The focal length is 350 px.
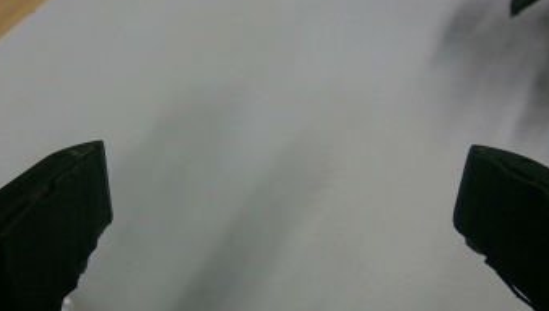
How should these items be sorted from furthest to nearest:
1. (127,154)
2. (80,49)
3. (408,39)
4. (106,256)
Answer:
(408,39)
(80,49)
(127,154)
(106,256)

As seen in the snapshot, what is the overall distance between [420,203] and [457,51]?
0.145 m

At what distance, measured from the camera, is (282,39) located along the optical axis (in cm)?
29.6

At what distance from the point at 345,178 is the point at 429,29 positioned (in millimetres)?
164

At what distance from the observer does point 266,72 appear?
0.283 m

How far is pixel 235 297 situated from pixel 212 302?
0.047ft

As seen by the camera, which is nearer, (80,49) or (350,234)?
(350,234)

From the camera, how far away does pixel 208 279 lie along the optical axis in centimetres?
22.2

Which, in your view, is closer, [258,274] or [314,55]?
[258,274]

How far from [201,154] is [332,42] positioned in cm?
14.7

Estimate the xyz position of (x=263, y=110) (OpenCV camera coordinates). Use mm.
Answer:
(-9, -34, 270)

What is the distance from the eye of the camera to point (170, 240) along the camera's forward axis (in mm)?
229

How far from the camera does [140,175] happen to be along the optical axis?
9.56 inches

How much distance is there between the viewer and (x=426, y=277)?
0.236m

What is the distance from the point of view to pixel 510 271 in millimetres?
79

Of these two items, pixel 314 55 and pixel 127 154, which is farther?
pixel 314 55

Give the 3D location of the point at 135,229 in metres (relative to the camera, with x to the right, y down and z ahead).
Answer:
(-0.093, 0.049, 0.229)

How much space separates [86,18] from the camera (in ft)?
0.949

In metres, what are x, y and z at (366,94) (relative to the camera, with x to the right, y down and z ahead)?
(0.073, -0.048, 0.283)

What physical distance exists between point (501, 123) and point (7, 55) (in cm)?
40.0

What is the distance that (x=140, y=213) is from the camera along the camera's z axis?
234 mm

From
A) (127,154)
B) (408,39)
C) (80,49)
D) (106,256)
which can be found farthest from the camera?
(408,39)

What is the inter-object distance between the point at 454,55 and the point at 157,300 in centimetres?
29.8
